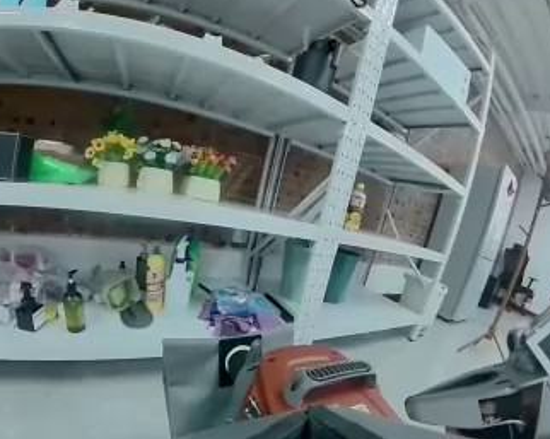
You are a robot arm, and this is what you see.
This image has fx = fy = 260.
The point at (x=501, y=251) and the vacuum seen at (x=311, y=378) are 5.26 m apart.
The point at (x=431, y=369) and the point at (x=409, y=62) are 1.60 m apart.
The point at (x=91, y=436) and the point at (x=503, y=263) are 5.59 m apart.
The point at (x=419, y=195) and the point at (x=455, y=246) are 0.58 m apart.
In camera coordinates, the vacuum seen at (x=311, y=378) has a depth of 0.27 m.
